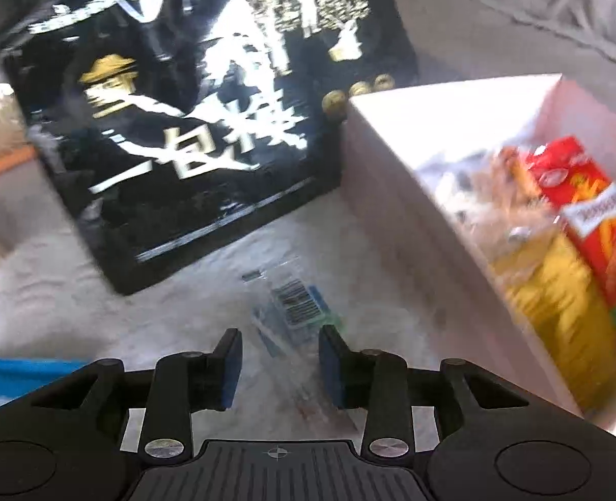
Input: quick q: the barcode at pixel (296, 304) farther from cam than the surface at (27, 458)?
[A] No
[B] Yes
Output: B
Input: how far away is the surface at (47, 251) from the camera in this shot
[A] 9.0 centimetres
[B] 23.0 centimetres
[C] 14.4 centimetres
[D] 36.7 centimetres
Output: B
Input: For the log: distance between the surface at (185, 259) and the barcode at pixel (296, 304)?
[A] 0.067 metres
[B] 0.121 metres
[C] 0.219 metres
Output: A
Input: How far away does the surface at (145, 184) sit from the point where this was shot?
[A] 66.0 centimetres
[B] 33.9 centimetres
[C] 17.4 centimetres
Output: C
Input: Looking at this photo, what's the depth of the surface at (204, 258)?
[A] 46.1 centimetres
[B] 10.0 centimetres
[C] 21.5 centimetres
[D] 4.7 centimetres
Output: C
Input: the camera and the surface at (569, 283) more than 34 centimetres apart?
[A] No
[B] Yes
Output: A
